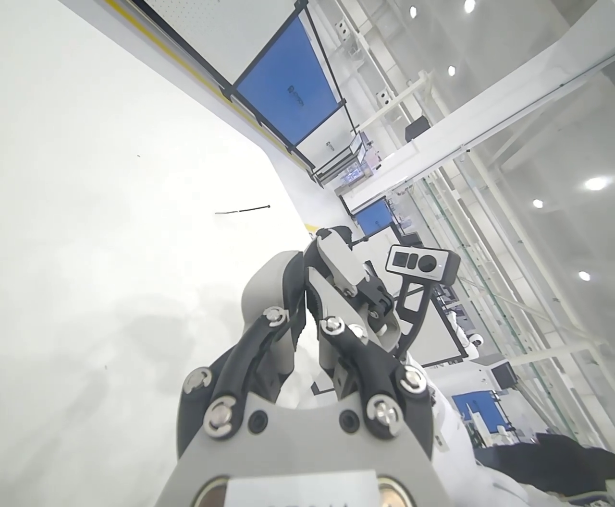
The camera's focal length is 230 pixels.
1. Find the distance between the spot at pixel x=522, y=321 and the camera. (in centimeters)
The spot at pixel x=522, y=321 sits about 408.9 centimeters away.
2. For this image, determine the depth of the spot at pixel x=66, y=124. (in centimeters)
Roughly 20.0 centimeters.
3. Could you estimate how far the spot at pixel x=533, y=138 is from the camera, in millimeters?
About 2948 millimeters from the camera.
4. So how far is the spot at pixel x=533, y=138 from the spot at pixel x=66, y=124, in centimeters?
~477.0 centimeters
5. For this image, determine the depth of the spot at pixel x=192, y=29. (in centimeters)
The spot at pixel x=192, y=29 sits about 139.8 centimeters away.
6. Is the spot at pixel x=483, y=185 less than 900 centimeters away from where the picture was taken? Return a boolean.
True
